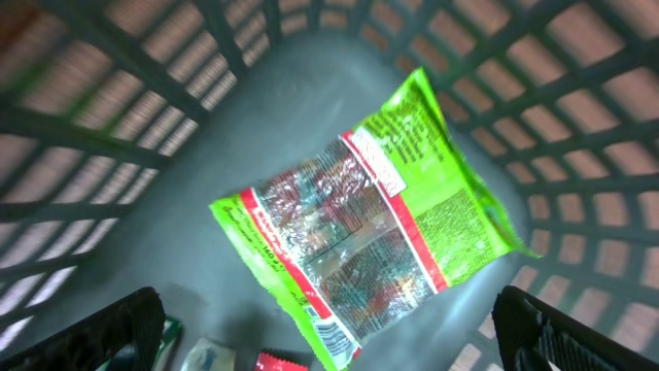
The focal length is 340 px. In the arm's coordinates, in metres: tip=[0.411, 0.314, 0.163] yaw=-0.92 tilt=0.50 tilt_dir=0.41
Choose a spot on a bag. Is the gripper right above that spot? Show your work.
Bag: pixel (372, 228)
Spot straight below the gripper: (304, 242)
Gap right in the picture ≈ 0.046 m
Gap up in the picture ≈ 0.009 m
Picture right, in the arm's axes = (cos(yaw), sin(yaw)) = (cos(-0.92), sin(-0.92)) = (0.606, -0.796)
Picture up, in the arm's axes = (-sin(yaw), cos(yaw)) = (0.796, 0.606)
Move = gap right × picture right + gap up × picture up = 0.046 × (0.606, -0.796) + 0.009 × (0.796, 0.606) = (0.035, -0.031) m
Goal = tip + move = (0.411, 0.314) + (0.035, -0.031) = (0.446, 0.283) m
Distance to move = √(0.035² + (-0.031)²) = 0.047 m
Lined up (within 0.02 m)? 0.047 ≥ 0.02, so no
